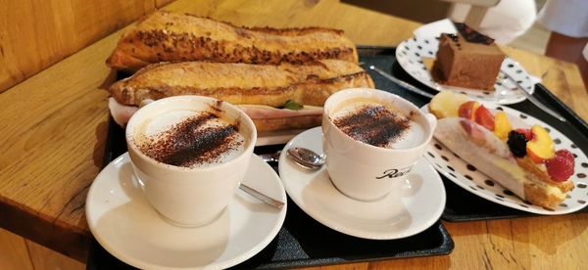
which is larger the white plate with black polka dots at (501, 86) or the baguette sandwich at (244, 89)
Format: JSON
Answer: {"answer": "baguette sandwich"}
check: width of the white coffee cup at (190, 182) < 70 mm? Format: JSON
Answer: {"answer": false}
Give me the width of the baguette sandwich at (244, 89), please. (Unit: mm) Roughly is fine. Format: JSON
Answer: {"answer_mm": 67}
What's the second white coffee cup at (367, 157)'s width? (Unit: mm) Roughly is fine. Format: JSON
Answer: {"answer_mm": 94}
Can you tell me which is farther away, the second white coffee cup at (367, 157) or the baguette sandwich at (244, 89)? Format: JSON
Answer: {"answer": "baguette sandwich"}
